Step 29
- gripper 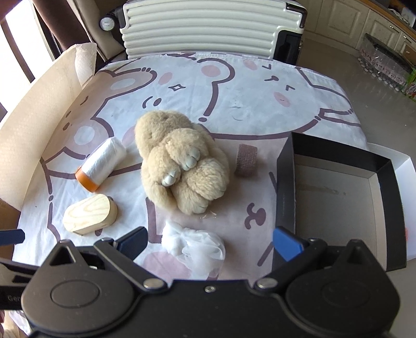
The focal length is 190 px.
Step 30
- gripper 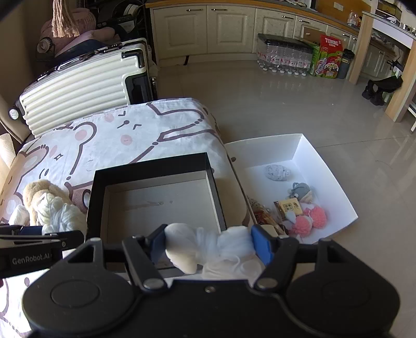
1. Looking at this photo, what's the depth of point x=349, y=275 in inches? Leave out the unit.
2.1
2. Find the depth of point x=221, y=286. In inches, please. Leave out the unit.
2.4
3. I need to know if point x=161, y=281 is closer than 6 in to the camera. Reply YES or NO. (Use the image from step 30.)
YES
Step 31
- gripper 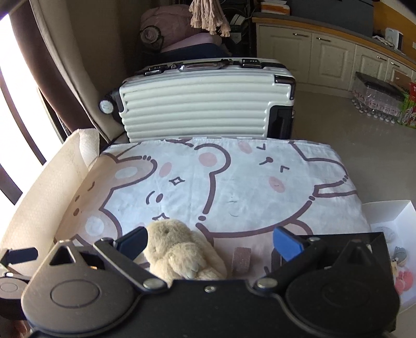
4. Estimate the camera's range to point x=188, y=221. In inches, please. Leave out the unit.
11.9
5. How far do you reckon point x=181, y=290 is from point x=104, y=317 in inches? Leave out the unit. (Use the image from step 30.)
1.1
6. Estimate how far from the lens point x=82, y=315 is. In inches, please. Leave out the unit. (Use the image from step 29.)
1.5
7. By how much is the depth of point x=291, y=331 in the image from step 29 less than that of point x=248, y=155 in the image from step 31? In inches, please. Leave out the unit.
13.1
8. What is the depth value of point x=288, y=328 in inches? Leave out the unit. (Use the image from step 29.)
1.5
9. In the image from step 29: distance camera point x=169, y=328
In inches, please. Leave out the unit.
1.6
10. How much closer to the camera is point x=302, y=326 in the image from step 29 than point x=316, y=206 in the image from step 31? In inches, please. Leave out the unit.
9.3
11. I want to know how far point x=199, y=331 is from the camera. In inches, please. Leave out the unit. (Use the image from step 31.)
1.6
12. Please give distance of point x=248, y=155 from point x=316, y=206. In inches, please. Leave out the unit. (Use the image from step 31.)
6.5
